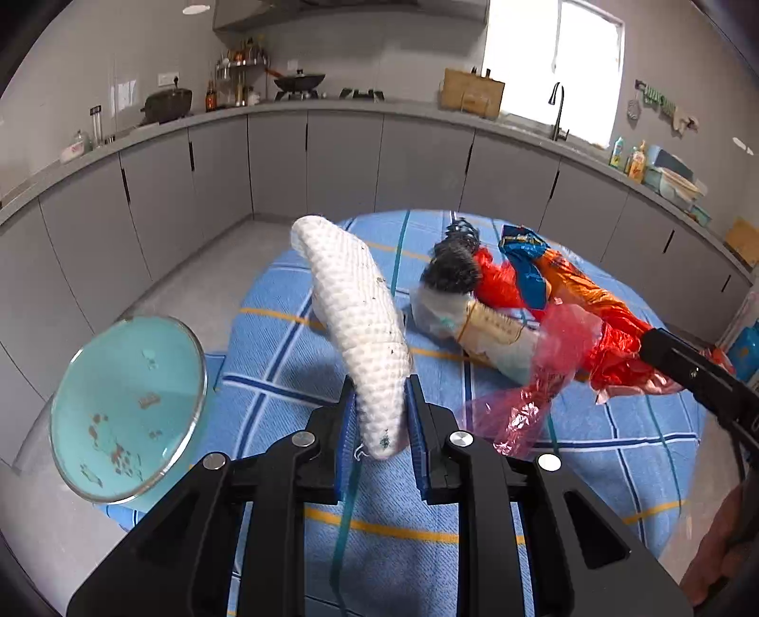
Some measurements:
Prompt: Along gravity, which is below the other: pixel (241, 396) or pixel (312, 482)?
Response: pixel (241, 396)

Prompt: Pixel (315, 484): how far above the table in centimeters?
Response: 10.1

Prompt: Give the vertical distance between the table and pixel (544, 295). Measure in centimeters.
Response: 9.9

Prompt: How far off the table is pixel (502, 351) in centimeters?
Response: 2.9

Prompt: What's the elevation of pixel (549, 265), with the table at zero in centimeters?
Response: 11.7

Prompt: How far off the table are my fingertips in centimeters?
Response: 7.0

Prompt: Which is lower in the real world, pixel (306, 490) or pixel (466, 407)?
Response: pixel (466, 407)

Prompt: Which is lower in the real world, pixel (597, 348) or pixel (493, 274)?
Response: pixel (493, 274)

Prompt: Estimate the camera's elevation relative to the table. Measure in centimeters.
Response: 17.8

